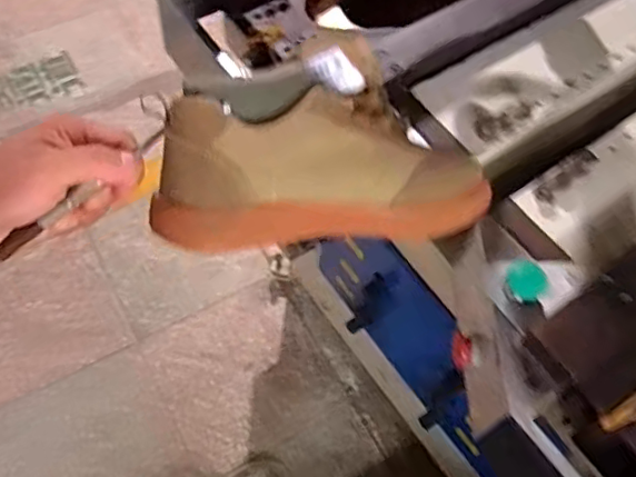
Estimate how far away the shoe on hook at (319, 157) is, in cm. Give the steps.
Endpoints: (148, 208), (491, 187)
Real span ≈ 26.6 cm
Span in pixels = √((491 - 148)² + (208 - 187)²) = 344 px
Focal length ≈ 640 px
Distance from the camera = focal length × real span / span in pixels = 640 × 26.6 / 344 = 49.5 cm
